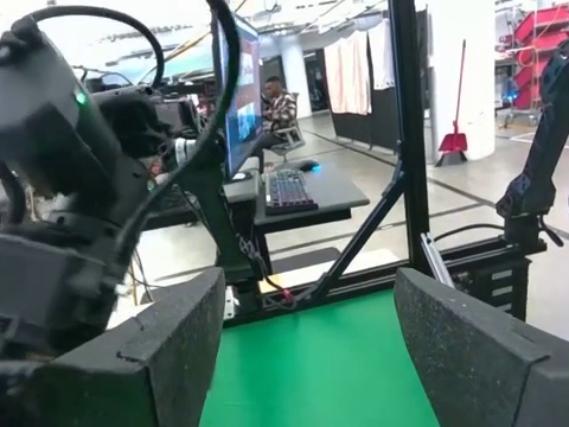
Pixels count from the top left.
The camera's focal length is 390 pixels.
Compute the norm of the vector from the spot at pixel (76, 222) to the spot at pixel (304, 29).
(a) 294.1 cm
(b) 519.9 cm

b

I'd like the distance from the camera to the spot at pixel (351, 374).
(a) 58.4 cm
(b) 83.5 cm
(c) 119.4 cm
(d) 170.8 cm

a

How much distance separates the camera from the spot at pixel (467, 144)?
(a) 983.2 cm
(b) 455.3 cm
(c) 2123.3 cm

b

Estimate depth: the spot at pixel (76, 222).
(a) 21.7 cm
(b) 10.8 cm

a

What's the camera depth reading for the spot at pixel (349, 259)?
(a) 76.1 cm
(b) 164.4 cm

a

